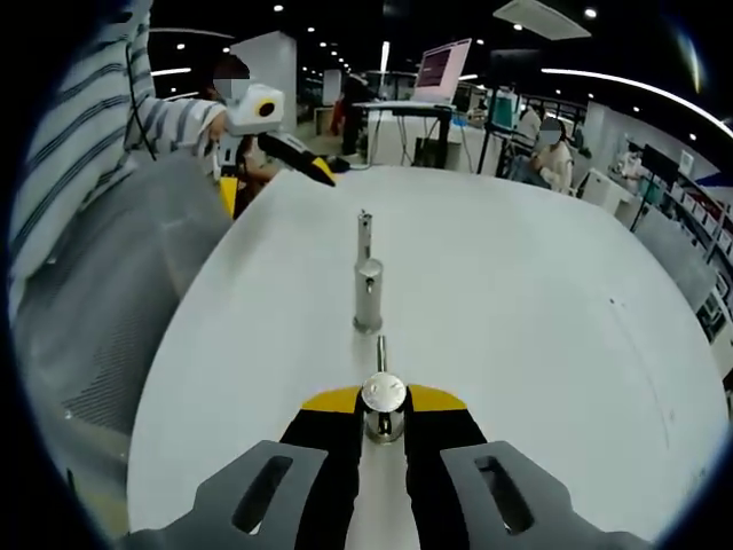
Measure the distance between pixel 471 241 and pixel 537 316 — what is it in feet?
0.479

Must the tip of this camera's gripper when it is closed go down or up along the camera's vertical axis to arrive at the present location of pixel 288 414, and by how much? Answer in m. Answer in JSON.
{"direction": "down", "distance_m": 0.034}

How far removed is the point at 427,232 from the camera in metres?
0.333

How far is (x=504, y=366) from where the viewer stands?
18.1cm

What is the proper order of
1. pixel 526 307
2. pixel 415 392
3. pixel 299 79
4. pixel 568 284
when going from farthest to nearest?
pixel 299 79 > pixel 568 284 > pixel 526 307 > pixel 415 392

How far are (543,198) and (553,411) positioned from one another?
0.594 meters

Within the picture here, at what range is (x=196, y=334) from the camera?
0.185 metres

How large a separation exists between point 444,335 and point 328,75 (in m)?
6.157

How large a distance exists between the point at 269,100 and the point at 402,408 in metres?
0.334

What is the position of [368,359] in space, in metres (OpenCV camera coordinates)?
(-0.008, 0.063, 0.186)

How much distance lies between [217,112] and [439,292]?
1.281 feet

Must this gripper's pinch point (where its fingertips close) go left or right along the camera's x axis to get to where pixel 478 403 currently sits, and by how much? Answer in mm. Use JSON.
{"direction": "right", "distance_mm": 72}

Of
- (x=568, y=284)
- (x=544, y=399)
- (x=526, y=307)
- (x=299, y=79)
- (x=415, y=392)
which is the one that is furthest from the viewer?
(x=299, y=79)

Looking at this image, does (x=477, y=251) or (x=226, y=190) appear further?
(x=477, y=251)

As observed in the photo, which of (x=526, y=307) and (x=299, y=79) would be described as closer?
(x=526, y=307)

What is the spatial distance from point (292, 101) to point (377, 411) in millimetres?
5591

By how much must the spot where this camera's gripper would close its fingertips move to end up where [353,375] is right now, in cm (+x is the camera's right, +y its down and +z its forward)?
(-2.3, 1.0, 4.9)

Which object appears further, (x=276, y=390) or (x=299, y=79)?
(x=299, y=79)

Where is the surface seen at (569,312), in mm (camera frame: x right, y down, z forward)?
(233, 39, 227)

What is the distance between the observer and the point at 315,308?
222 mm

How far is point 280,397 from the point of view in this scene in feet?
0.509

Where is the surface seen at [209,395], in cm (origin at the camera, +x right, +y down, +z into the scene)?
(-13.6, 9.3, 14.4)

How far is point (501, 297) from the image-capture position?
0.243m

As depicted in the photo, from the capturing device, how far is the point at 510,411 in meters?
0.149

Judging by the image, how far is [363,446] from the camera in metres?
0.133

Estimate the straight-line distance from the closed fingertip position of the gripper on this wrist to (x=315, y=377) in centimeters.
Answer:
7.0

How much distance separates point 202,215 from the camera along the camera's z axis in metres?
0.290
